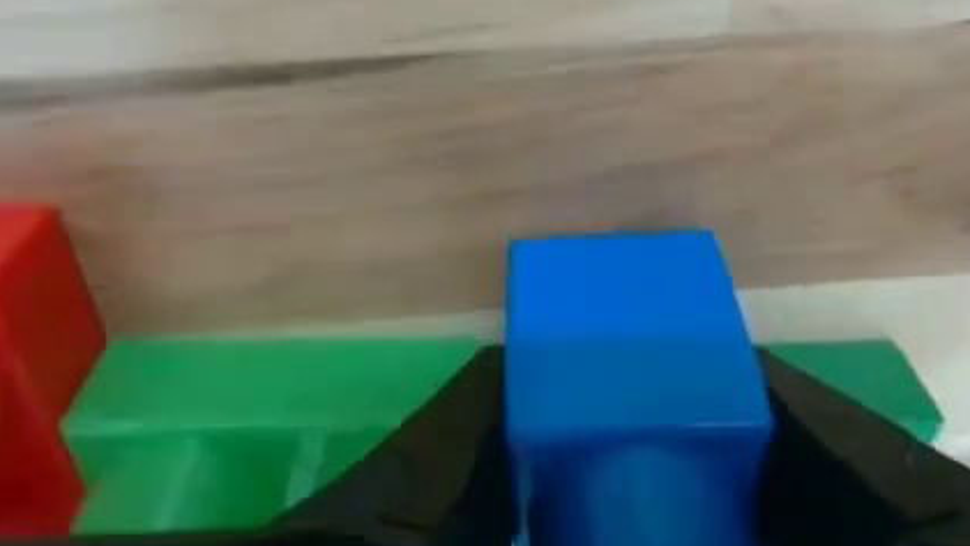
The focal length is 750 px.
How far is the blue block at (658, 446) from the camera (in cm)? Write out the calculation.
Real size ≈ 2.8 cm
Edge pixels: (510, 446), (766, 446)
Size in the image = 766 - 510 = 256 px
Distance from the camera = focal length * real size / size in the image = 750 * 2.8 / 256 = 8.2 cm
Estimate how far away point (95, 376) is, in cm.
11.2
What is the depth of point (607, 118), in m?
0.10
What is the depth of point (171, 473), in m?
0.10
